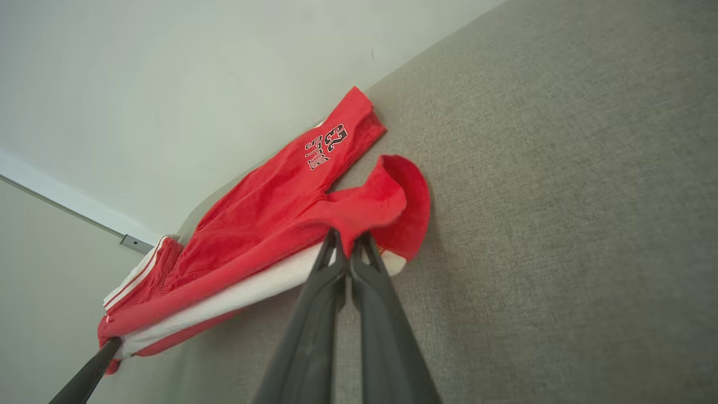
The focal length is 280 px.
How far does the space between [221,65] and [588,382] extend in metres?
0.689

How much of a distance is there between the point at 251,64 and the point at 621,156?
618 millimetres

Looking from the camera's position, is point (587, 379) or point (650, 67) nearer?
point (587, 379)

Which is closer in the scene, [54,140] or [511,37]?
[511,37]

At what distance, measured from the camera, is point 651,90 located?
4.26 inches

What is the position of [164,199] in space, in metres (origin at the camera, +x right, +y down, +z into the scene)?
(-0.636, -0.008, 0.897)

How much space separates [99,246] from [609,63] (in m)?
1.352

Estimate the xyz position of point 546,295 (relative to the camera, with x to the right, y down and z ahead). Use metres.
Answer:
(0.073, 0.036, 0.104)

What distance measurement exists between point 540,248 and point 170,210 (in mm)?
1103

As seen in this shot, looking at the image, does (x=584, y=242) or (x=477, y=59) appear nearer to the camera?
(x=584, y=242)

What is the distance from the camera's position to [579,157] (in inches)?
4.53

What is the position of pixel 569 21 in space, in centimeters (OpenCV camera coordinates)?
(11.6, -9.9, 14.4)

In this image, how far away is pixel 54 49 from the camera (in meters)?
0.524

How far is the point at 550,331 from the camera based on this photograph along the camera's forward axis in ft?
0.323

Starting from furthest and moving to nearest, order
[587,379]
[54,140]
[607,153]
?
[54,140]
[607,153]
[587,379]

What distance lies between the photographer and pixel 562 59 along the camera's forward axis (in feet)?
0.451

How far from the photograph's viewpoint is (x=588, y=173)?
0.111m

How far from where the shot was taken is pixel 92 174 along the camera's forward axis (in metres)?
0.800

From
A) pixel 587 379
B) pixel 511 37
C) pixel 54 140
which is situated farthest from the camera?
pixel 54 140

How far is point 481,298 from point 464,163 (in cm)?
6.9

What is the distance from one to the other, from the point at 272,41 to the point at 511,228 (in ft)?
1.838

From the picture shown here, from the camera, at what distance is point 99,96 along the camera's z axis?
610mm

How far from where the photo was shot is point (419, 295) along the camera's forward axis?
136mm
